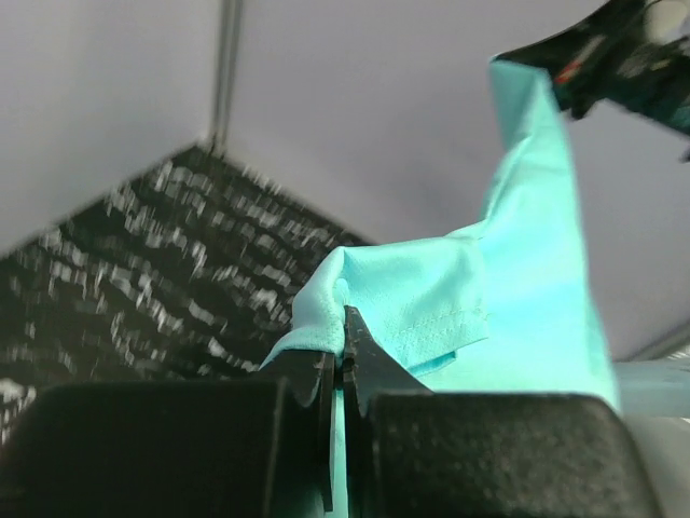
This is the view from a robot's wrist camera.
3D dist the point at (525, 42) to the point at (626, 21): 276 mm.
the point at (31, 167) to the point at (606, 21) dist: 717 mm.
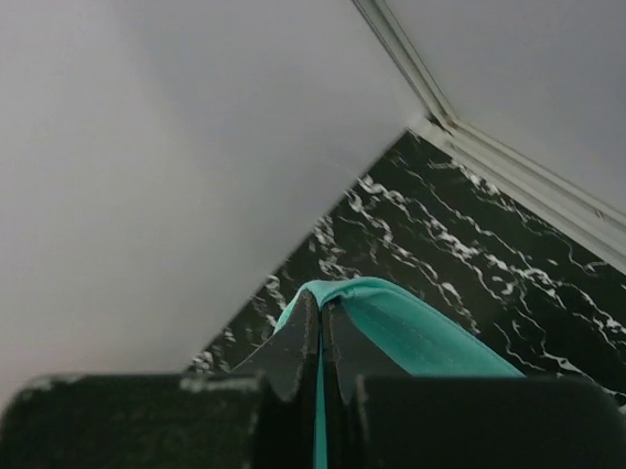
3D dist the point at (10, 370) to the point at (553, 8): 840 mm.
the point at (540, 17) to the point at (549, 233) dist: 287 mm.
